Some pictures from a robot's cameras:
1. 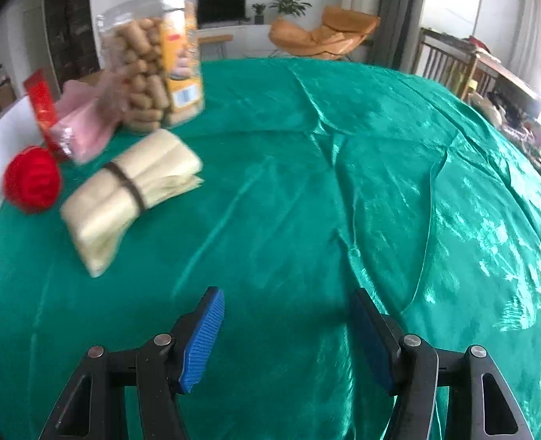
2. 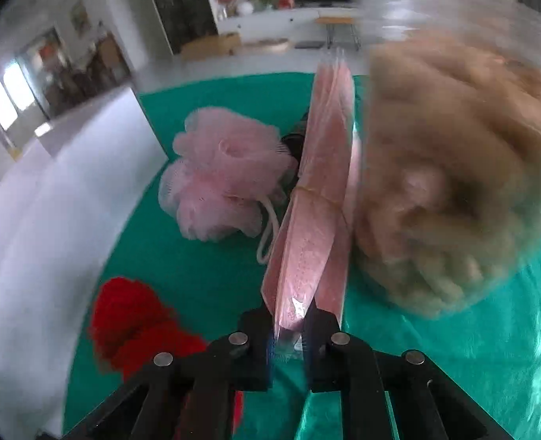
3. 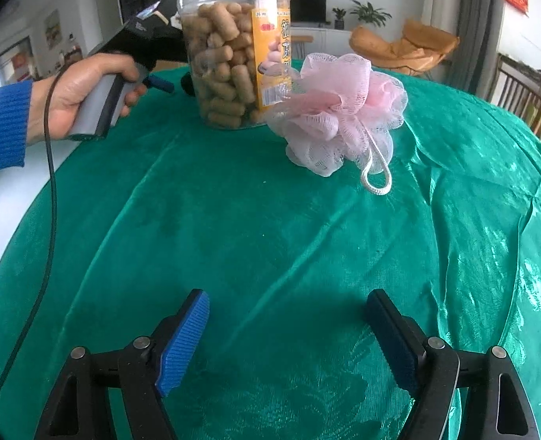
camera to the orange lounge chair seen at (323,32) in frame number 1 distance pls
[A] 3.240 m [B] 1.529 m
[B]
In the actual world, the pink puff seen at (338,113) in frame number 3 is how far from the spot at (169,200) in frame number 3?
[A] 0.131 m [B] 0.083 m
[A]
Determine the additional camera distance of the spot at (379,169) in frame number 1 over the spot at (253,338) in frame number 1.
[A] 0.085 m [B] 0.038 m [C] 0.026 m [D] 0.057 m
[A]
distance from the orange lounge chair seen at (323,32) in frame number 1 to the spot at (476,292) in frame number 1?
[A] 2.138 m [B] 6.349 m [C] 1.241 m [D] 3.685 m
[A]
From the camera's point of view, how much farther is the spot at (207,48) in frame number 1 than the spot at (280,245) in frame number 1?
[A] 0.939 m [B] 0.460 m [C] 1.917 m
[C]
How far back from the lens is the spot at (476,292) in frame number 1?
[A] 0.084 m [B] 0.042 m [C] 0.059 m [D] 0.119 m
[D]
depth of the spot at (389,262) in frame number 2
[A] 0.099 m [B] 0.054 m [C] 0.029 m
[A]
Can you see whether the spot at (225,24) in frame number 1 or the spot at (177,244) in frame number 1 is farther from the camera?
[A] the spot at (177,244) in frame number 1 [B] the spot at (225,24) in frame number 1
[B]
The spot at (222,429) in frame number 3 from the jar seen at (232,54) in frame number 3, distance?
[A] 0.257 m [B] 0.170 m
[A]
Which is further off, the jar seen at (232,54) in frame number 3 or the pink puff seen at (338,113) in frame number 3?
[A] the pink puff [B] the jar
[B]
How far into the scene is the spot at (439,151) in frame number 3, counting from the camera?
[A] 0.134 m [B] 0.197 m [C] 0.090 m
[B]
